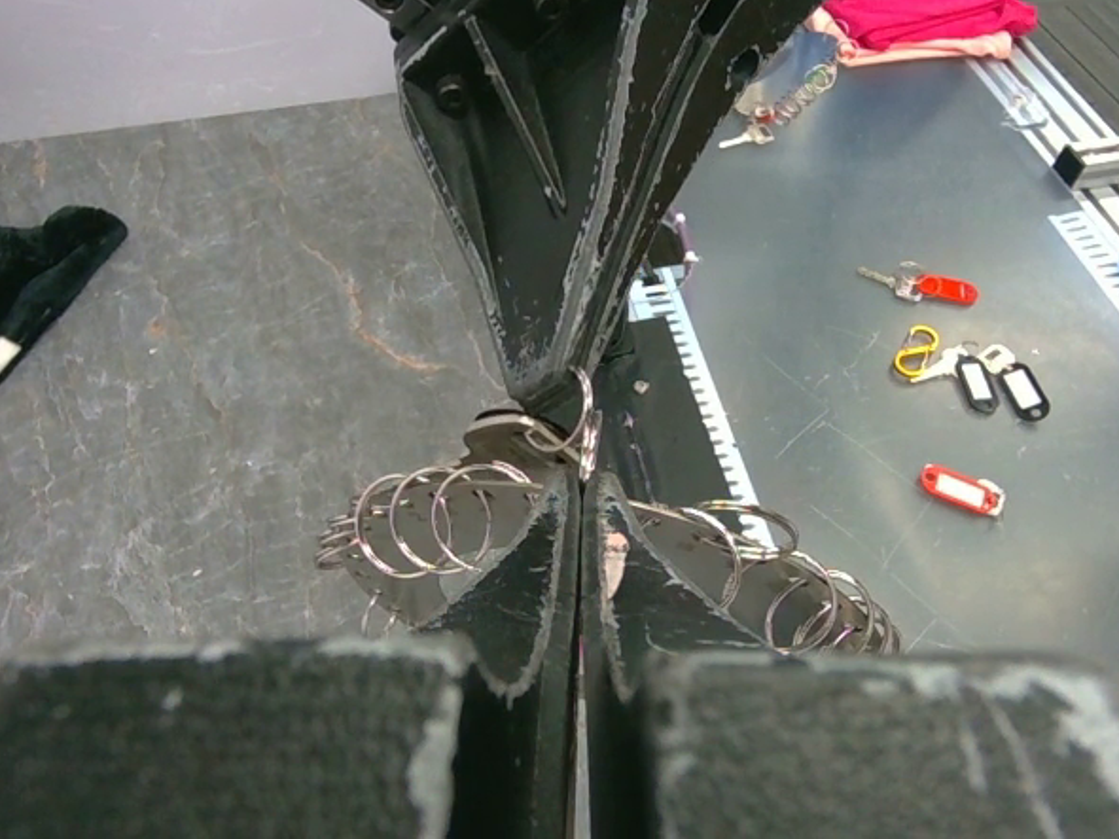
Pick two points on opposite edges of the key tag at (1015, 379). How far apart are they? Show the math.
True size ≈ 6.5 cm
Edges: (992, 345), (1040, 417)
Size in the image = √((1040 − 992)² + (417 − 345)²) = 87 px
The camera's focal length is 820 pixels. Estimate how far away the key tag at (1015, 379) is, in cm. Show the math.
Distance from the camera = focal length × true size / size in the image = 820 × 6.5 / 87 = 61.3 cm
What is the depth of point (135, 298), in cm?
63.2
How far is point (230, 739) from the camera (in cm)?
3.2
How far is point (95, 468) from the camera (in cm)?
54.5
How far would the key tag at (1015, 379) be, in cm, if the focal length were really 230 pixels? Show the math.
Distance from the camera = focal length × true size / size in the image = 230 × 6.5 / 87 = 17.2 cm
